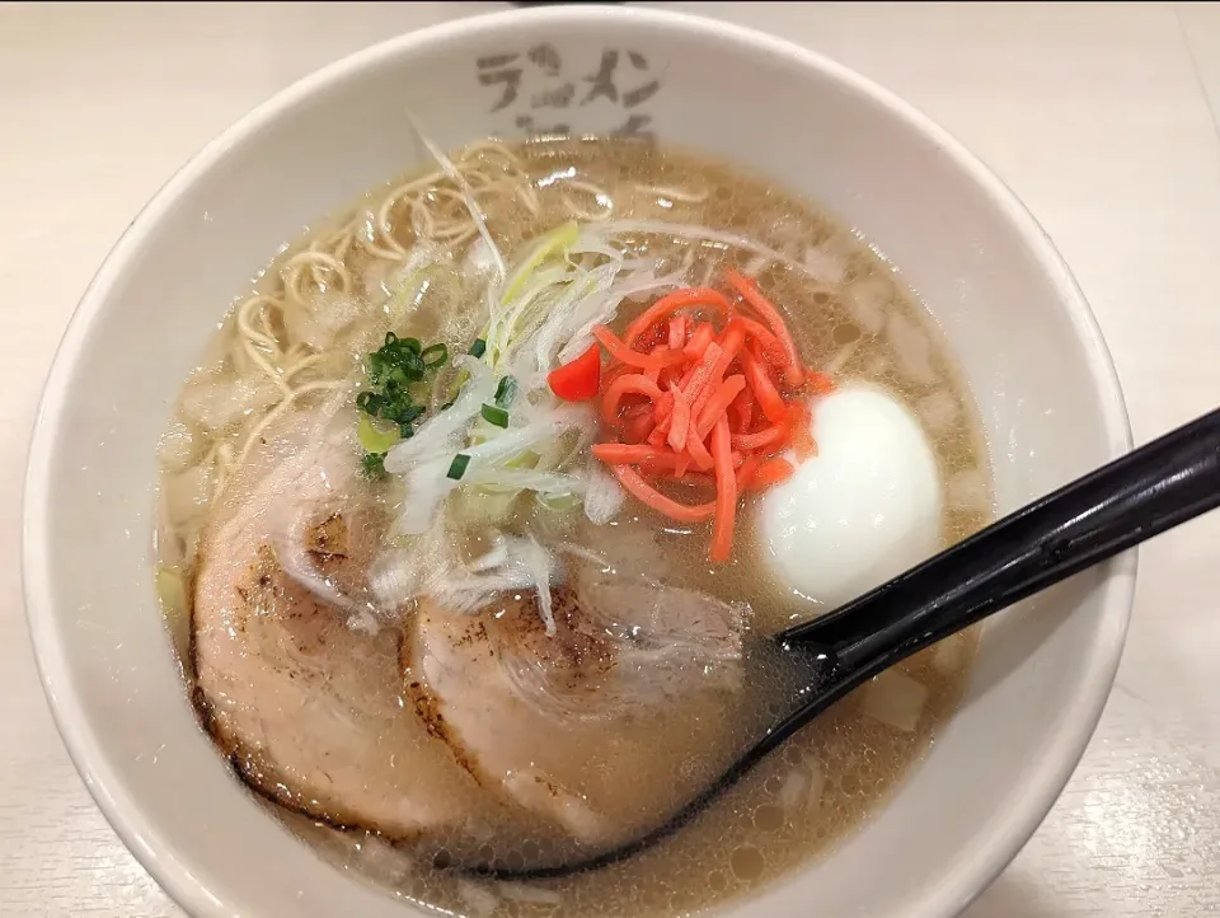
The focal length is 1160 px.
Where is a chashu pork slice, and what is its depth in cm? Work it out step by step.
Position in the image: (310, 655)
Opposite edges: (245, 464), (386, 834)
Apparent span = sqrt((386 - 245)**2 + (834 - 464)**2) = 396 px
Real span ~ 7.8 cm
Depth = focal length * real span / apparent span = 1160 * 7.8 / 396 = 22.8 cm
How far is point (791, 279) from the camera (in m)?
0.273
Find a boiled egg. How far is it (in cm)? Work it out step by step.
Position in the image: (853, 501)
Opposite edges: (807, 598), (899, 404)
Apparent span = sqrt((899 - 807)**2 + (598 - 404)**2) = 215 px
Real span ~ 4.4 cm
Depth = focal length * real span / apparent span = 1160 * 4.4 / 215 = 23.7 cm
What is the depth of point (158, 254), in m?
0.229
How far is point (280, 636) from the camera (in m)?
0.229
